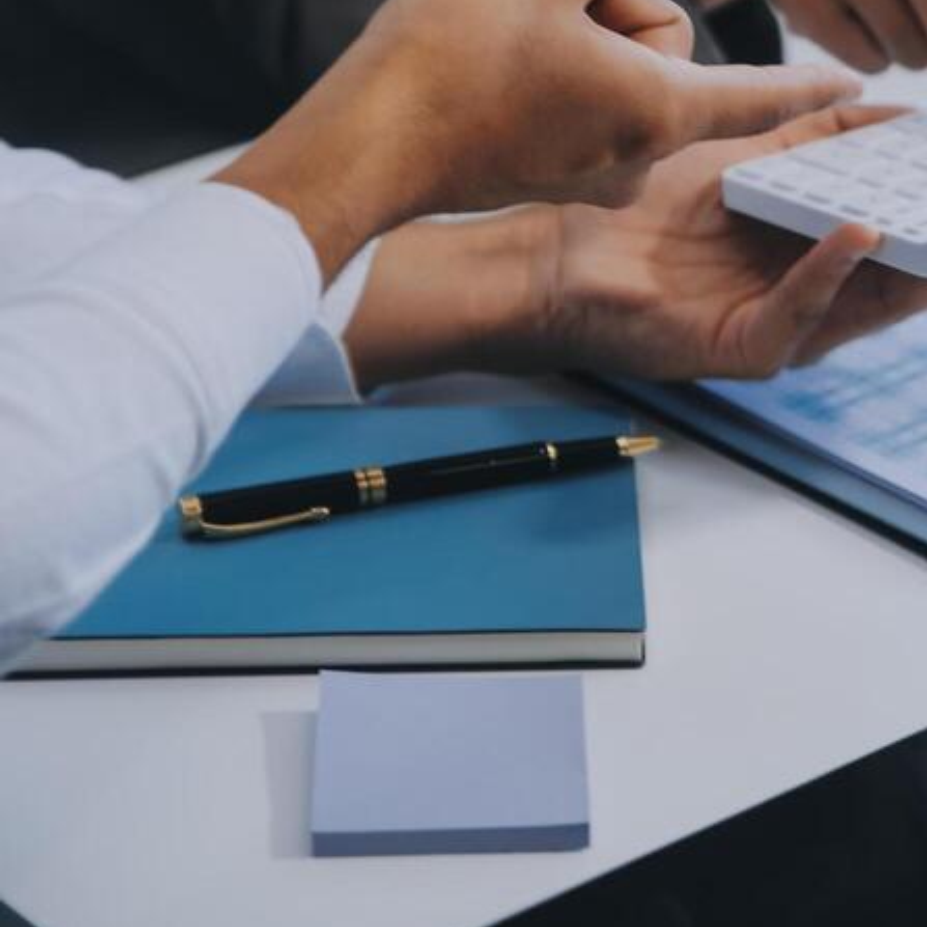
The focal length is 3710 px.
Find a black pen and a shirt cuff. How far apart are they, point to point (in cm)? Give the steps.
Black pen: at (395, 486), depth ≈ 102.1 cm
Shirt cuff: at (324, 349), depth ≈ 107.9 cm
Gap in the image plane ≈ 4.3 cm
Depth gap = 107.9 − 102.1 = 5.8 cm
Total distance = √(gap in the image plane² + depth gap²) = √(4.3² + 5.8²) = 7.2 cm
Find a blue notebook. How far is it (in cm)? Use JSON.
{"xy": [386, 560], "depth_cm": 99.3}
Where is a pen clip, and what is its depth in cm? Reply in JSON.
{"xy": [245, 525], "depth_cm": 100.4}
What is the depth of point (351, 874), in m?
0.896
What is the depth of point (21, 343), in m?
0.900
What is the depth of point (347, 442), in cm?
104.9
